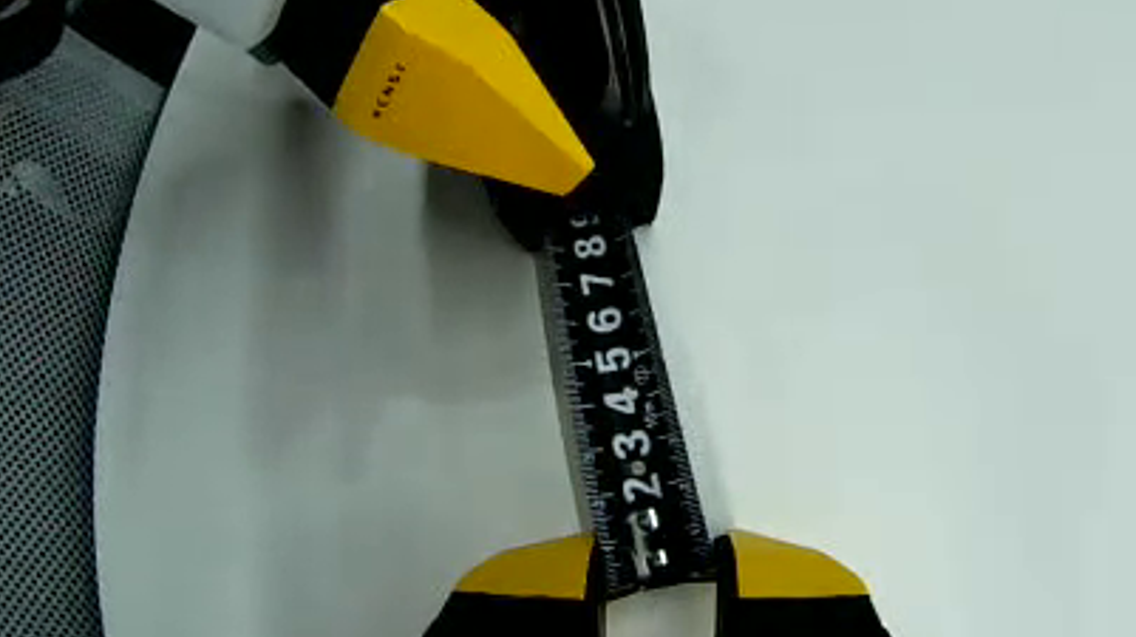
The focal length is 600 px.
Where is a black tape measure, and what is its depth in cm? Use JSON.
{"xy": [613, 389], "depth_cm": 12.4}
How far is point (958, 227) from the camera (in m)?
0.16
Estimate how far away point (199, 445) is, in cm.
13.8
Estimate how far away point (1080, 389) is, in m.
0.14
